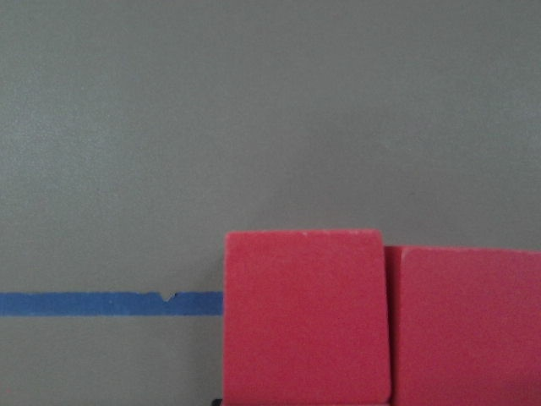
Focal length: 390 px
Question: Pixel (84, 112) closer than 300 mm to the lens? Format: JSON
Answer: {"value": true}

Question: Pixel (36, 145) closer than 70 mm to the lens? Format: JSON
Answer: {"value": false}

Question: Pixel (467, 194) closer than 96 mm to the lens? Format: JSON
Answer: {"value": false}

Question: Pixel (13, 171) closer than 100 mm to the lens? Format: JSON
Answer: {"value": false}

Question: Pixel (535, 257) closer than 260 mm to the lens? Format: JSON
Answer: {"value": true}

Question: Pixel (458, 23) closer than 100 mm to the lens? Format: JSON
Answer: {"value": false}

